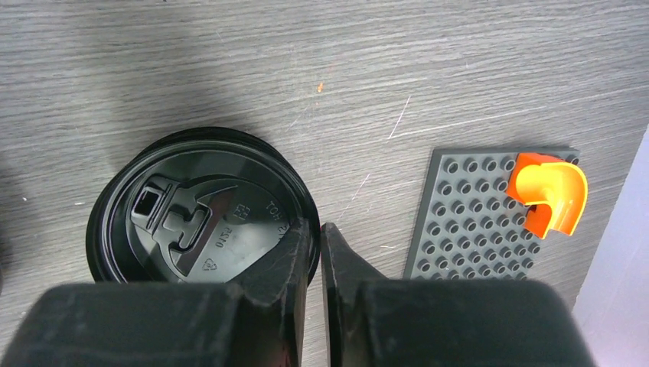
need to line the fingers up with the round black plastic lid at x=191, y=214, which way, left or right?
left
